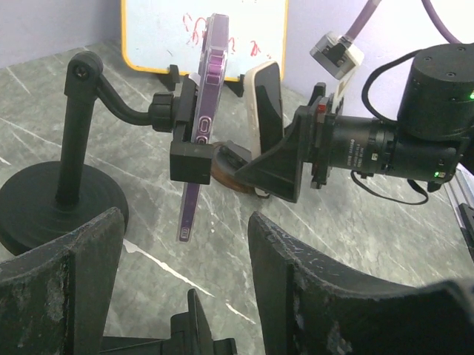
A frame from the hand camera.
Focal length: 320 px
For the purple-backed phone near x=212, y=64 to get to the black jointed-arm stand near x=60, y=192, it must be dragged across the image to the left.
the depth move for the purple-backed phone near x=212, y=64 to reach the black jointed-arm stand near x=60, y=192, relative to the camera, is farther
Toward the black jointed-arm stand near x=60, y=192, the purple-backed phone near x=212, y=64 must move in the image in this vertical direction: down.
